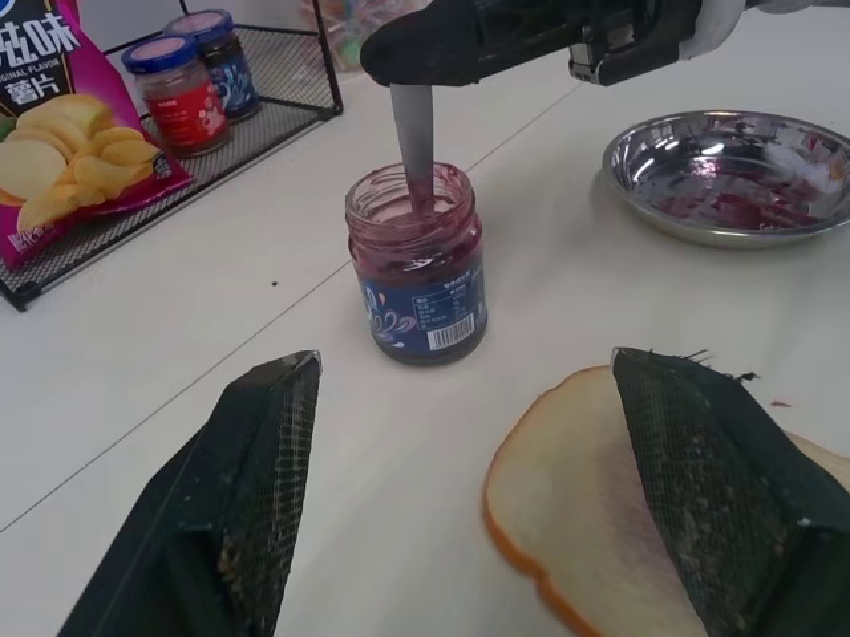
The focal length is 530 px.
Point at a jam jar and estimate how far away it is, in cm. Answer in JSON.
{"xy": [416, 264], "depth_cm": 20.2}
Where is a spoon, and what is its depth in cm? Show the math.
Position in the image: (413, 153)
Edges: (410, 86), (415, 201)
Size in pixels = sqrt((415 - 410)**2 + (201 - 86)**2) = 115 px
True size ~ 4.4 cm
Depth = focal length * true size / size in pixels = 530 * 4.4 / 115 = 20.3 cm
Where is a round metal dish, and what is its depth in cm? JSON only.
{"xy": [729, 158], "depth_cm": 32.4}
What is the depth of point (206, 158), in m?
0.44
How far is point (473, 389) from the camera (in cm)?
23.3
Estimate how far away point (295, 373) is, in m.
0.09
